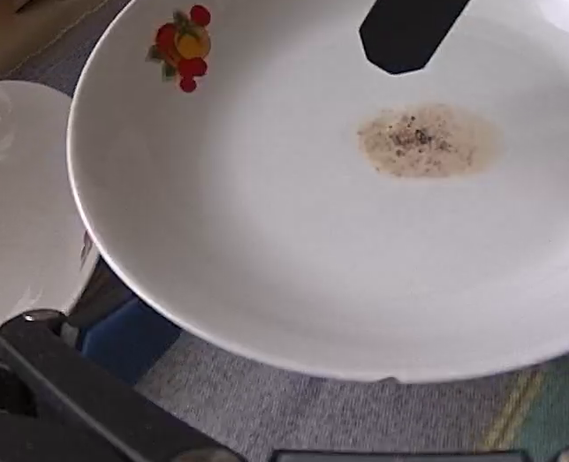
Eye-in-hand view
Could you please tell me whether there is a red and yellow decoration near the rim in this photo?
Yes, there is a red and yellow decoration near the rim.
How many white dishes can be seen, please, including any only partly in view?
Two dishes
What is the distance between the camera and the surface at <532, 91>? Report lengths in centimetres.
18.2 centimeters
Tell me how far into the scene the surface at <443, 291> sits, measured from the camera. Report lengths in centimetres.
14.8 centimeters
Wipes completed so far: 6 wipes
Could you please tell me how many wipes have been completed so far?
6 wipes
I need to know: is the white plate at <407, 212> over 10 centimeters from the camera?
Yes
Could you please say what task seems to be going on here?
The robot seems to be cleaning a dirty spot off a plate.
